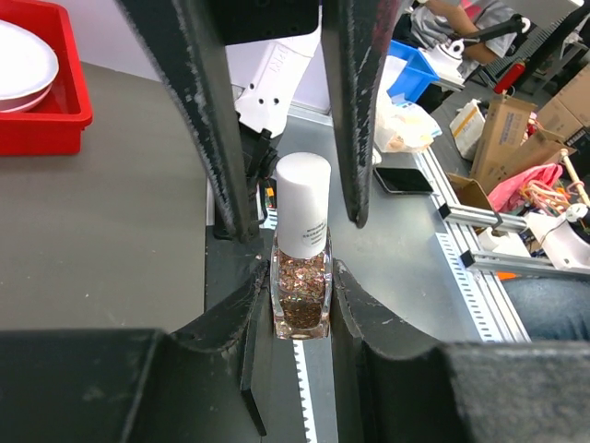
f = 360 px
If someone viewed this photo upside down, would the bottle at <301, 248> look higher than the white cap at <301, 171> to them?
yes
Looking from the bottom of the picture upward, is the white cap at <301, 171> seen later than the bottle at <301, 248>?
yes
